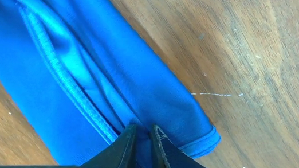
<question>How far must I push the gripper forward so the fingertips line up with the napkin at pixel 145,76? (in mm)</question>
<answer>17 millimetres</answer>
